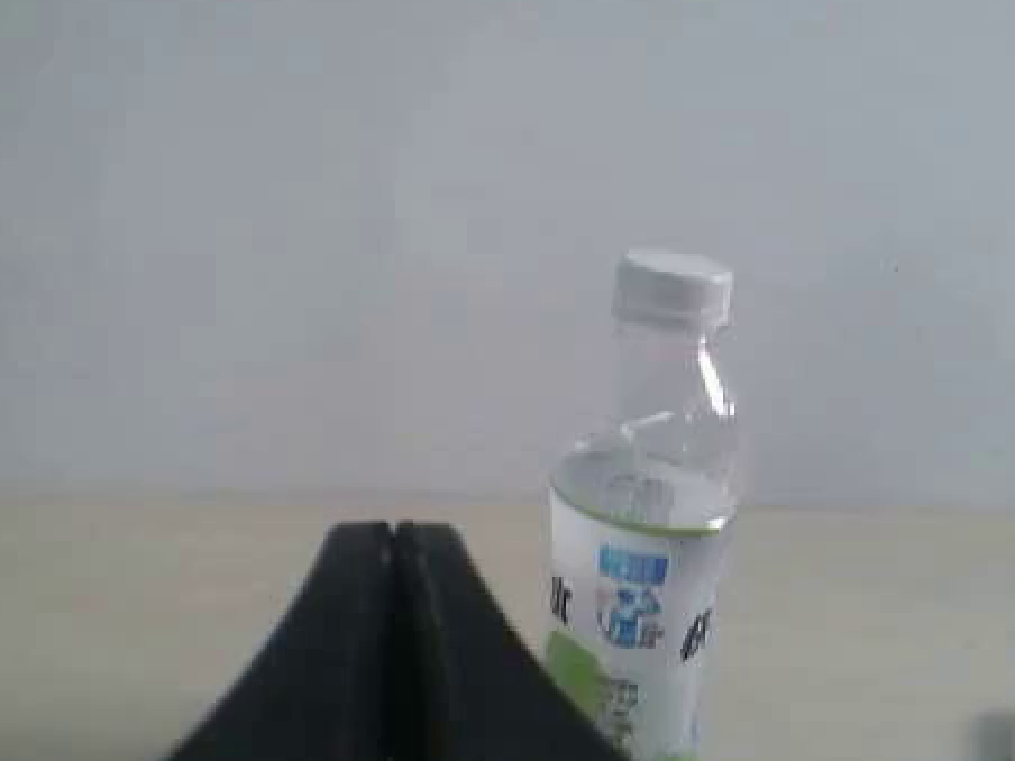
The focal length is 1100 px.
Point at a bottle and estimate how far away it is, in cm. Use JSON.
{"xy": [641, 596], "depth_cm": 38.3}
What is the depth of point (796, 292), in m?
0.674
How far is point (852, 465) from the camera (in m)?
0.713
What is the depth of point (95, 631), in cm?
54.7
